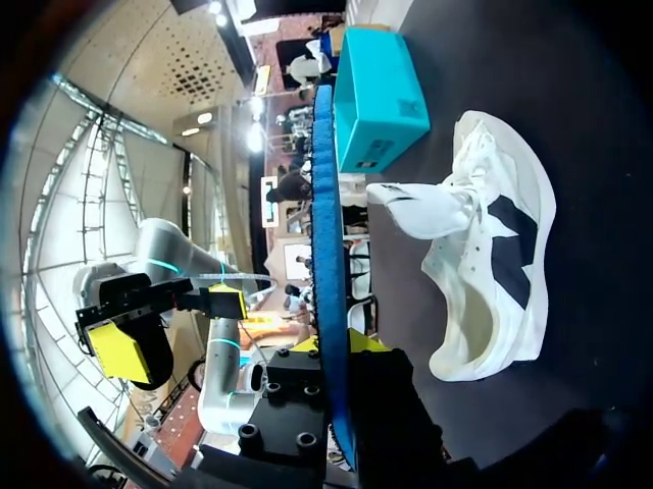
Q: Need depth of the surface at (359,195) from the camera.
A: 47.2 inches
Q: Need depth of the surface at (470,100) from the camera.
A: 8.1 inches
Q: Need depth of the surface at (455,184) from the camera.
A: 6.6 inches
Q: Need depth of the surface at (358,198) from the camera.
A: 47.9 inches
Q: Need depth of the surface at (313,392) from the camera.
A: 2.6 inches
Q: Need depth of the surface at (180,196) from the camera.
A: 184.2 inches
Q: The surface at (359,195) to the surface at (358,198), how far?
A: 0.9 inches
